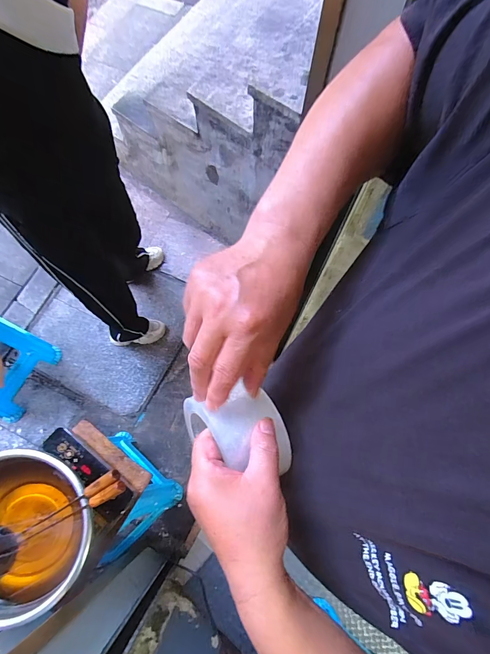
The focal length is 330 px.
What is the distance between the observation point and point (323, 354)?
29.5 cm

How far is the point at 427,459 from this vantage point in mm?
191

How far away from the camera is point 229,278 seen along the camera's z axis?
0.820 ft

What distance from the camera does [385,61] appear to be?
0.30 m

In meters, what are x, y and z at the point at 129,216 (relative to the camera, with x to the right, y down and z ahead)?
(-0.391, -0.349, 1.159)

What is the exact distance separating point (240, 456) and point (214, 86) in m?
1.27

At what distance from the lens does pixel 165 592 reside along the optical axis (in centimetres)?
97.1

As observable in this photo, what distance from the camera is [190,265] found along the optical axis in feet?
5.53

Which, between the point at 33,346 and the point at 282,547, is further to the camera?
the point at 33,346

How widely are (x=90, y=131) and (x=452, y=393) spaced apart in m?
0.92

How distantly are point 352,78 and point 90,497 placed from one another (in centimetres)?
76.9

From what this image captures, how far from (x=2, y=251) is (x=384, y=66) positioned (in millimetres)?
1930

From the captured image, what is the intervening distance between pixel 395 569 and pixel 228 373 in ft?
0.57

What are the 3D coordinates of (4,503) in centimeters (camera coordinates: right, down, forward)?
(-59.4, 43.8, 72.8)

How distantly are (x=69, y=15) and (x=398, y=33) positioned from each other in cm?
60.4

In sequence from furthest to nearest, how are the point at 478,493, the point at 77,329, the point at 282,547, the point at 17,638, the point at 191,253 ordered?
the point at 191,253, the point at 77,329, the point at 17,638, the point at 282,547, the point at 478,493

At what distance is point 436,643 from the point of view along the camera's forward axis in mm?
178

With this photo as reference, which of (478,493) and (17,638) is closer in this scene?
(478,493)

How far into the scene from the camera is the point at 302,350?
338 millimetres

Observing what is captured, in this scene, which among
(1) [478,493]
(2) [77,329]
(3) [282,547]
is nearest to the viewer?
(1) [478,493]

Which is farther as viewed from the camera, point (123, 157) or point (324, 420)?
point (123, 157)

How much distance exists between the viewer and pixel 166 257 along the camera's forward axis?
5.561ft

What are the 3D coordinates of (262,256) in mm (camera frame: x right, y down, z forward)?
(12, -49, 262)
